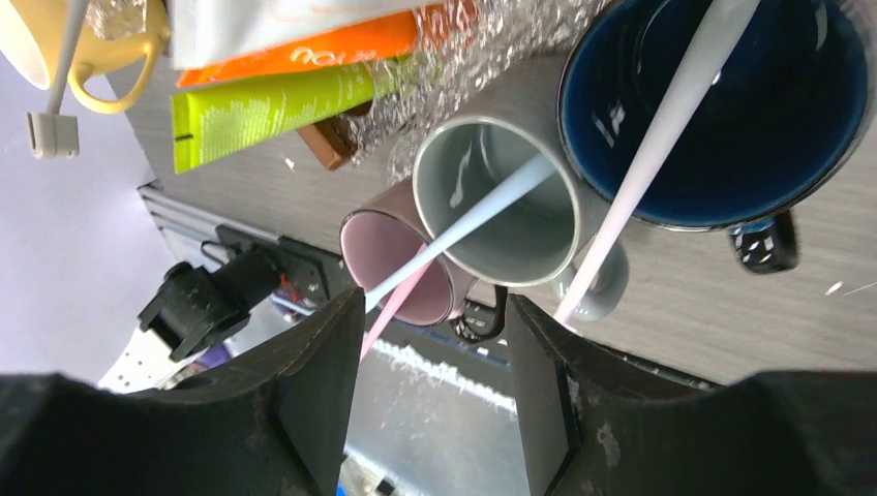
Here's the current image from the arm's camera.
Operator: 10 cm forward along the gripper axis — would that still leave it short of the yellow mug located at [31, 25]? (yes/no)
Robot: yes
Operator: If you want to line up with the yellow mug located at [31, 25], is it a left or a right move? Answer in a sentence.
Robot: Relative to the end effector, the yellow mug located at [31, 25] falls on the left.
